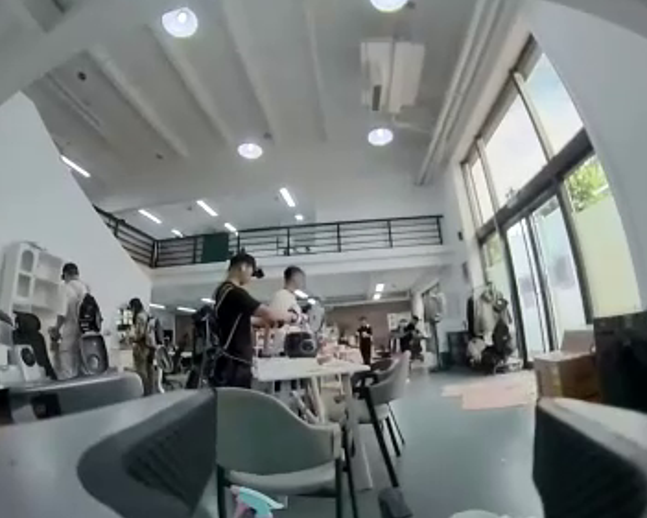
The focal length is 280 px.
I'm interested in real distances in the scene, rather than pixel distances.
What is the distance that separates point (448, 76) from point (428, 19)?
1248 mm

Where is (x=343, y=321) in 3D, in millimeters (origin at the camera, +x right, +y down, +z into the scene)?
(470, 1514, 6582)

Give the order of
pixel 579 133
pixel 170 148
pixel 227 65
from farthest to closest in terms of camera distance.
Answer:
1. pixel 170 148
2. pixel 227 65
3. pixel 579 133

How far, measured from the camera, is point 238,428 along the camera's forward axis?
749mm

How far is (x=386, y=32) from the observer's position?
12.143 ft

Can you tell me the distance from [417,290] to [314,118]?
470.6 centimetres

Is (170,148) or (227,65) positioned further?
(170,148)

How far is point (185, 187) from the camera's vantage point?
22.068 ft

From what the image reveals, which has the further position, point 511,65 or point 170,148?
point 170,148

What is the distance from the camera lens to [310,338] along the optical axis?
2.23 meters

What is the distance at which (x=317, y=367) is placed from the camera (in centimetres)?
156.6

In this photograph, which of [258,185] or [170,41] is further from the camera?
[258,185]

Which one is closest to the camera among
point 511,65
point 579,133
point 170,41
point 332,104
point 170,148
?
point 579,133

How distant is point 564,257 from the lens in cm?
273.6

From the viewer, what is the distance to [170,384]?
4762 mm

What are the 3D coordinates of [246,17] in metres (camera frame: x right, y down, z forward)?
(-1.354, -3.781, 3.588)

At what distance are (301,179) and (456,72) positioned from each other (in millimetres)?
4153

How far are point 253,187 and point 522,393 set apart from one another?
6.64m

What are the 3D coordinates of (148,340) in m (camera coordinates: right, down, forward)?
(-2.475, 1.113, 3.592)

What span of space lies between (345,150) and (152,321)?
18.434 feet

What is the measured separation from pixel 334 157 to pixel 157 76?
13.965ft

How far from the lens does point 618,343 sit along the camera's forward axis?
1009 mm

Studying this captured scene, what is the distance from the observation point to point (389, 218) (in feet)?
21.44
